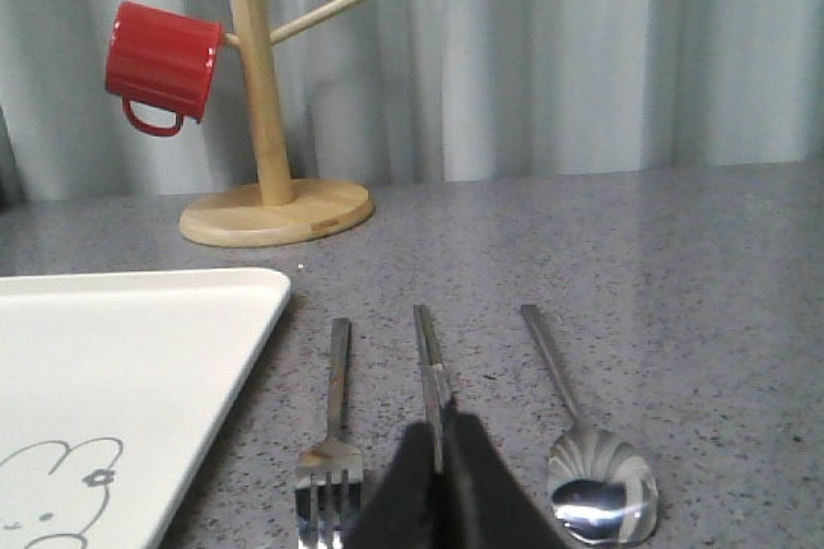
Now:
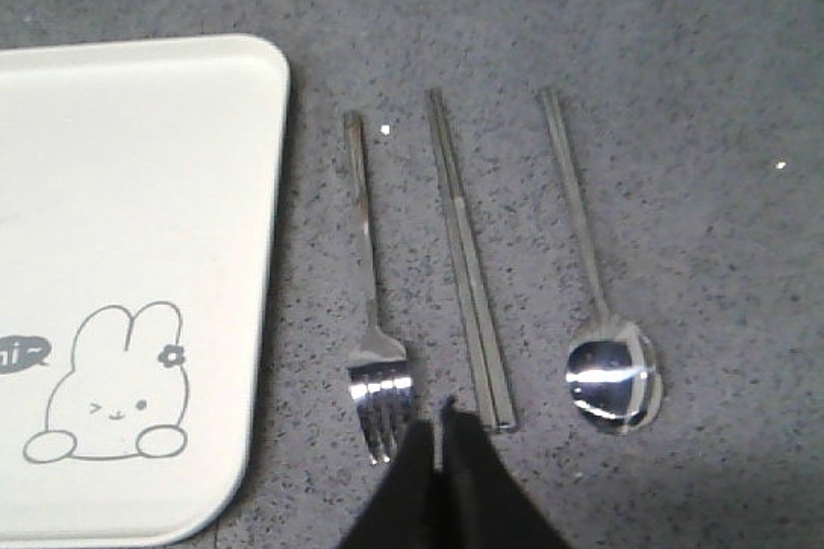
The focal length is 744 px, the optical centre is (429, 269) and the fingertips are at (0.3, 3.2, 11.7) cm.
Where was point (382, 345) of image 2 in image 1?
[337, 449]
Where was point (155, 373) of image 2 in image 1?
[74, 491]
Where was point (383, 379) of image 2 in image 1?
[333, 475]
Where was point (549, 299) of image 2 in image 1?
[528, 438]
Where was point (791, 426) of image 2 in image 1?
[820, 542]
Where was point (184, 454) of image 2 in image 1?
out of view
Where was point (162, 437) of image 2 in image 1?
[57, 544]
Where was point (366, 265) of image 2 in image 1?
[332, 405]
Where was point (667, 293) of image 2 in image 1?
[656, 435]
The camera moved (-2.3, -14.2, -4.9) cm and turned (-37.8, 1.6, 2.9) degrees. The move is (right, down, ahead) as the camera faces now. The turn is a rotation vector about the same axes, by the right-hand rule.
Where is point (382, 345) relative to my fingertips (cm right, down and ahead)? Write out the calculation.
In image 1: (337, 449)
Lens distortion: small
Corrected for the turn = (337, 449) rotated by (37.8, -1.6, -2.9) degrees = (305, -60)
Parallax in y = -60 - 345 = -405 px
Pixels from centre = -60 - 269 = -329 px
Depth = (focal length × move down - pixels from centre × move ahead) / parallax = (744 × (-14.2) - (-329) × (-4.9)) / (-405) = (-10564.8 - 1612.1) / (-405) = -12176.9 / (-405) = 30.1 cm
Right of the camera = (x - centre x) × depth / focal length = (382 - 429) × 30.1 / 744 = -1.9 cm
Down from the camera = (y - centre y) × depth / focal length = (345 - 269) × 30.1 / 744 = 3.1 cm
Offset = (right, down, depth) - fingertips = (-1.9, 3.1, 30.1) - (0.3, 3.2, 11.7) = (-2.2, -0.1, 18.4) cm
Between the fingers? no
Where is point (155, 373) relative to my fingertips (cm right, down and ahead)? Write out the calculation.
In image 1: (74, 491)
Lens distortion: small
Corrected for the turn = (74, 491) rotated by (37.8, -1.6, -2.9) degrees = (39, 0)
Parallax in y = 0 - 373 = -373 px
Pixels from centre = 0 - 269 = -269 px
Depth = (focal length × move down - pixels from centre × move ahead) / parallax = (744 × (-14.2) - (-269) × (-4.9)) / (-373) = (-10564.8 - 1318.1) / (-373) = -11882.9 / (-373) = 31.9 cm
Right of the camera = (x - centre x) × depth / focal length = (155 - 429) × 31.9 / 744 = -11.7 cm
Down from the camera = (y - centre y) × depth / focal length = (373 - 269) × 31.9 / 744 = 4.5 cm
Offset = (right, down, depth) - fingertips = (-11.7, 4.5, 31.9) - (0.3, 3.2, 11.7) = (-12.0, 1.3, 20.2) cm
Between the fingers? no
